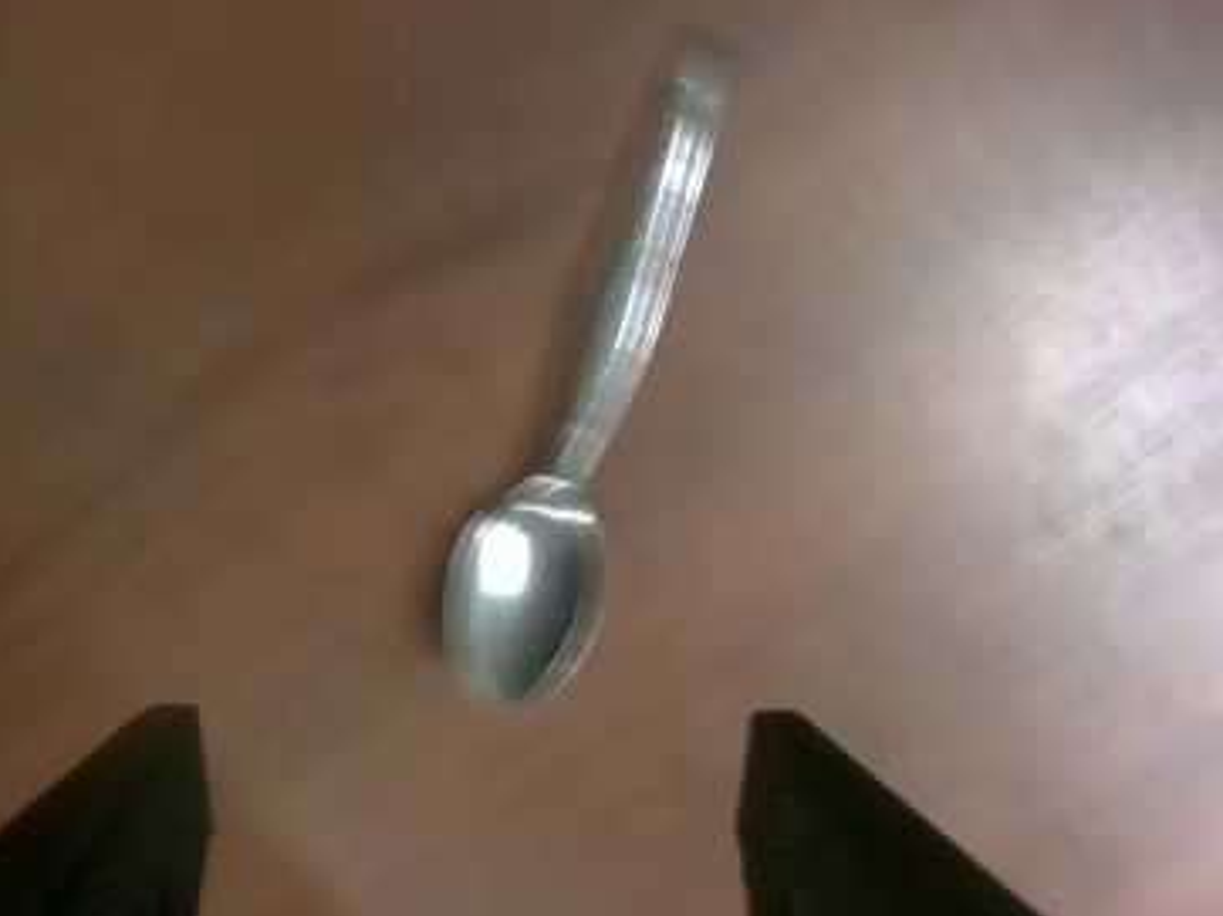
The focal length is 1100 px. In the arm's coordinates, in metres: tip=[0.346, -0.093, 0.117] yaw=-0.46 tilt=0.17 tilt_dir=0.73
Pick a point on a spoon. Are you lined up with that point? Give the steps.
Spoon: pixel (525, 566)
Where the gripper would land: (424, 366)
Error right in the picture: about 0.020 m
Error up in the picture: about -0.043 m
Picture right, in the arm's axes = (cos(yaw), sin(yaw)) = (cos(-0.46), sin(-0.46)) = (0.896, -0.444)
Picture up, in the arm's axes = (-sin(yaw), cos(yaw)) = (0.444, 0.896)
Move = error right * picture right + error up * picture up = 0.020 * (0.896, -0.444) + (-0.043) * (0.444, 0.896) = (-0.001, -0.047) m
Target = tip + move = (0.346, -0.093) + (-0.001, -0.047) = (0.345, -0.140) m
Distance to move = sqrt((-0.001)^2 + (-0.047)^2) = 0.047 m
Lined up (within 0.02 m)? 0.047 >= 0.02, so no
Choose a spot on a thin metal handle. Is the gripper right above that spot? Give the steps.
Thin metal handle: pixel (640, 292)
Where the gripper would land: (424, 366)
Error right in the picture: about 0.042 m
Error up in the picture: about 0.014 m
Picture right, in the arm's axes = (cos(yaw), sin(yaw)) = (cos(-0.46), sin(-0.46)) = (0.896, -0.444)
Picture up, in the arm's axes = (-sin(yaw), cos(yaw)) = (0.444, 0.896)
Move = error right * picture right + error up * picture up = 0.042 * (0.896, -0.444) + 0.014 * (0.444, 0.896) = (0.044, -0.006) m
Target = tip + move = (0.346, -0.093) + (0.044, -0.006) = (0.390, -0.099) m
Distance to move = sqrt(0.044^2 + (-0.006)^2) = 0.044 m
Lined up (within 0.02 m)? 0.044 >= 0.02, so no
